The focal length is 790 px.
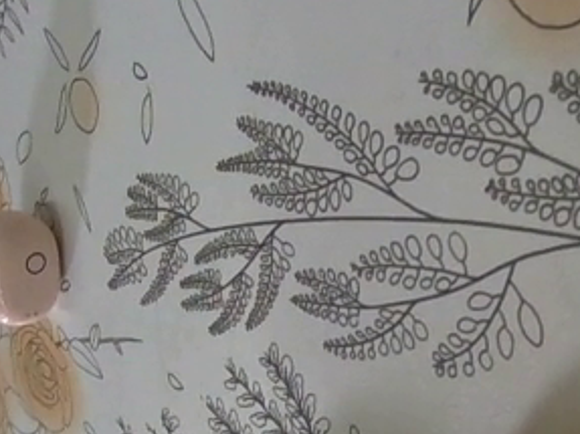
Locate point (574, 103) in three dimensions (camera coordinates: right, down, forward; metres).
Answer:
(0.027, -0.011, 0.073)

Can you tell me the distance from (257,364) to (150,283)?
0.091 ft

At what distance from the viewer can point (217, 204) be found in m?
0.117

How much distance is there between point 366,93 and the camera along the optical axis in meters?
0.092

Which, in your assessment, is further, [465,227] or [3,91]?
[3,91]

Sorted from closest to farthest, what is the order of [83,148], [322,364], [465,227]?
[465,227] < [322,364] < [83,148]

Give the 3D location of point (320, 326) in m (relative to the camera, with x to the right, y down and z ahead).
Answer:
(0.004, 0.015, 0.105)

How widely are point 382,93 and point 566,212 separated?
0.026 meters

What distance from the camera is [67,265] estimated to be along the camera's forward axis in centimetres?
15.5

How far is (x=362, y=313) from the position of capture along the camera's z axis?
0.098 metres

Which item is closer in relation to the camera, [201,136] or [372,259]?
[372,259]

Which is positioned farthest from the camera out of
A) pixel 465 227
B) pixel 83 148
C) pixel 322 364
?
pixel 83 148

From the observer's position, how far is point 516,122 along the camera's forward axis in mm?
78

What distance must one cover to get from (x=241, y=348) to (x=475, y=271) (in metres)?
0.046

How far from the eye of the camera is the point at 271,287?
11.1cm

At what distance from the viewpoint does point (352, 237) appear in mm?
97

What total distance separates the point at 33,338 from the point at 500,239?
0.398ft

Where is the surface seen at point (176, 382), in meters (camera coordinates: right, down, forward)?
(-0.019, 0.028, 0.134)

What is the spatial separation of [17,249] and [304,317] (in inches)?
2.59

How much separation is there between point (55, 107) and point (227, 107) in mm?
49

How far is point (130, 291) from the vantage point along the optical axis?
14.0 centimetres

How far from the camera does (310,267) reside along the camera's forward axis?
104mm

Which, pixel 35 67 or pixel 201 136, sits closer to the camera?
pixel 201 136
